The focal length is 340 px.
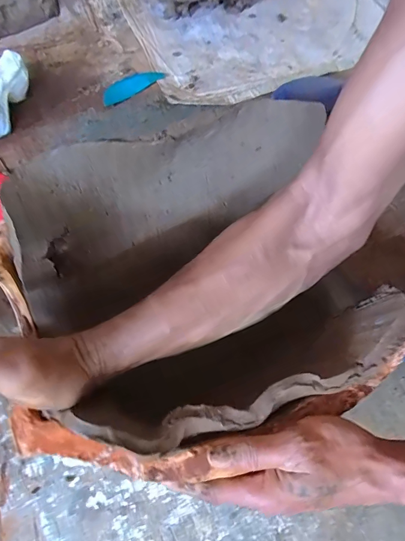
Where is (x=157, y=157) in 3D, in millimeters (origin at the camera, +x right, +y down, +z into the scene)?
(-42, -102, 320)

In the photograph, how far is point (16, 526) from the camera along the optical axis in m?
0.324

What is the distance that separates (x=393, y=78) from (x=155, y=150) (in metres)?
0.182

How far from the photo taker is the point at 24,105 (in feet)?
1.857

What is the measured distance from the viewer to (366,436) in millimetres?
233

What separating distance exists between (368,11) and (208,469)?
2.702 feet

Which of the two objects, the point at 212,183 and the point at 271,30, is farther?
the point at 271,30

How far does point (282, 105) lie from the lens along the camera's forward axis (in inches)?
13.19

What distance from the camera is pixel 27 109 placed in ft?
1.860

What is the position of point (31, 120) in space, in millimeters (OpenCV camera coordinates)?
(-281, -242, 559)

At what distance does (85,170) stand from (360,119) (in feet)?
0.701

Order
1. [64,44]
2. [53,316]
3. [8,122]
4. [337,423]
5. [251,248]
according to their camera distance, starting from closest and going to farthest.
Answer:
[337,423], [251,248], [53,316], [8,122], [64,44]

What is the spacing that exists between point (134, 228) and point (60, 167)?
9.2 cm

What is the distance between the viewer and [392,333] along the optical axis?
25.7 cm

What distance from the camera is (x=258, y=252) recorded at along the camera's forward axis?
279 millimetres

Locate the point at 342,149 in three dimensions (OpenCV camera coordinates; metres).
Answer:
(0.095, -0.081, 0.247)

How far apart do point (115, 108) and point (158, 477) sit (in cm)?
54.3

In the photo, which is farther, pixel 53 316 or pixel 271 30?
pixel 271 30

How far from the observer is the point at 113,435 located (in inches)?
8.18

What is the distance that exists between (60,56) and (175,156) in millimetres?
478

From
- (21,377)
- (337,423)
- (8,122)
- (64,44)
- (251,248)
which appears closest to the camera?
(21,377)

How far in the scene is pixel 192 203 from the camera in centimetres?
35.8

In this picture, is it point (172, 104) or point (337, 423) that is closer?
point (337, 423)
